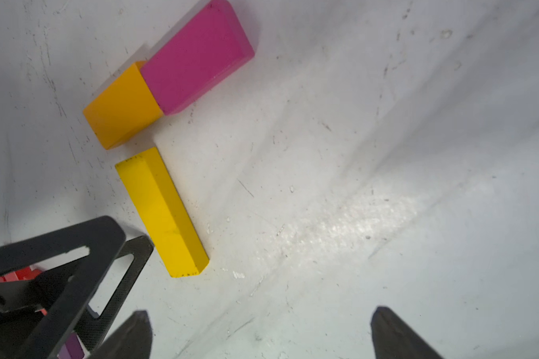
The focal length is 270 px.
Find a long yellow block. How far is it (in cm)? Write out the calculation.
Location: (143, 171)
Edges: (134, 156), (193, 275)
Apparent span = sqrt((193 - 134)^2 + (275 - 156)^2) = 133 px
Real span ≈ 8.9 cm
Depth = focal length * real span / apparent span = 270 * 8.9 / 133 = 18.1 cm
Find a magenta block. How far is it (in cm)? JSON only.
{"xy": [209, 48], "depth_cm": 13.3}
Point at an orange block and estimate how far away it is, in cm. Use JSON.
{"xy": [124, 110], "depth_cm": 16.6}
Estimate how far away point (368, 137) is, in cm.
13.5
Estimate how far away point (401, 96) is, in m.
0.123
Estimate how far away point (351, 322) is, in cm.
17.7
